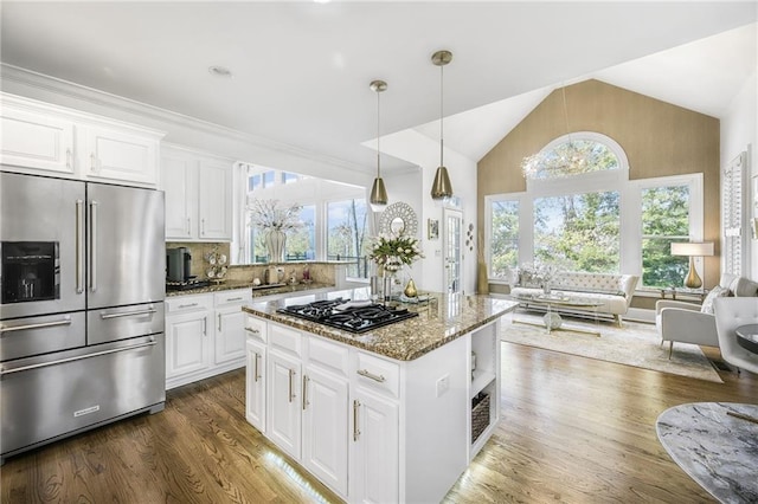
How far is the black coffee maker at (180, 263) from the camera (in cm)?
346.5
